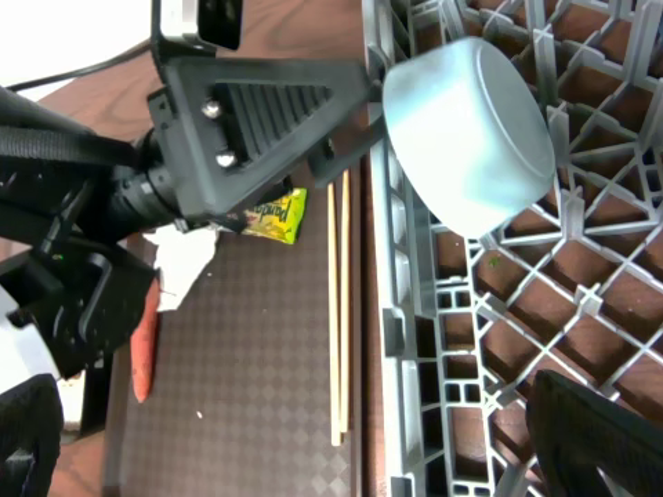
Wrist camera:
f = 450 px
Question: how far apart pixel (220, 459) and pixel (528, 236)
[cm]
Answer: Roughly 33.3 centimetres.

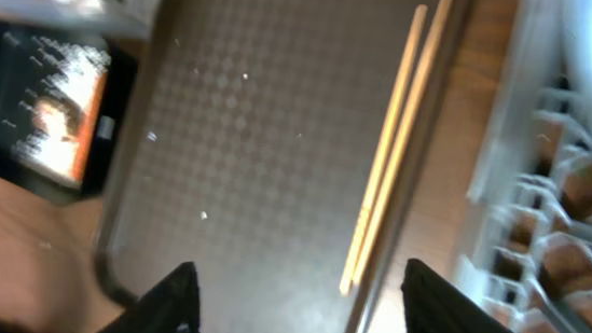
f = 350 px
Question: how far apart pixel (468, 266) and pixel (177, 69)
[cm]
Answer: Roughly 32.5 centimetres.

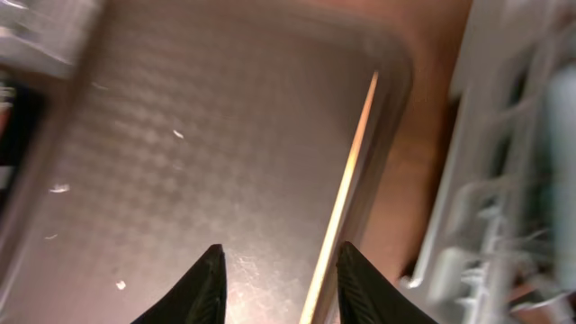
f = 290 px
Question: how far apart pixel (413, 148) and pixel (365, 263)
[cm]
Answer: Roughly 18.8 centimetres.

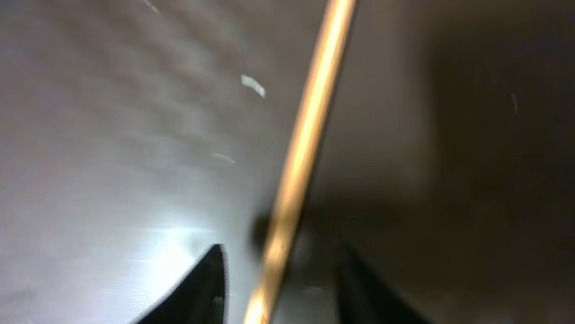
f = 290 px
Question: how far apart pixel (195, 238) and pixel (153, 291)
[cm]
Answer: Roughly 2.8 centimetres.

